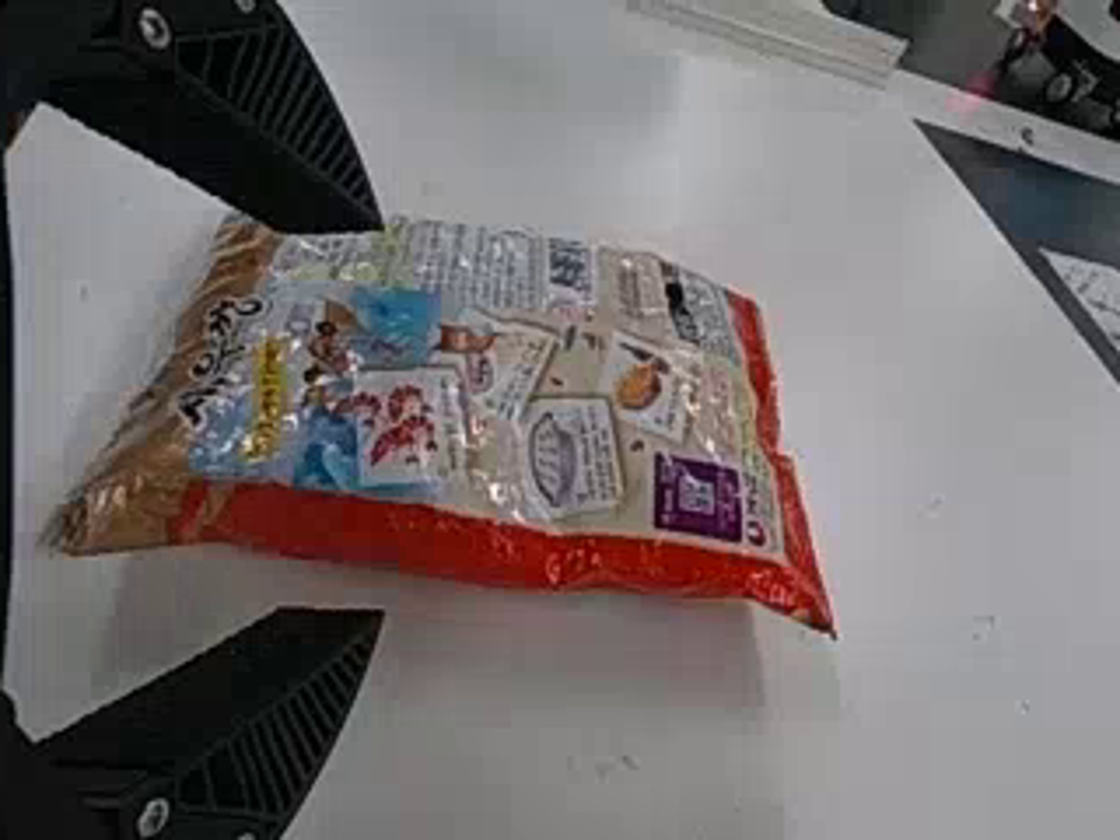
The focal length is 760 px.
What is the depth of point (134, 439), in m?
0.204
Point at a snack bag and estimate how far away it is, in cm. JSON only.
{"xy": [453, 400], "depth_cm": 22.6}
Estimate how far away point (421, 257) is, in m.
0.266
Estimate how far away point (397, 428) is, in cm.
21.3
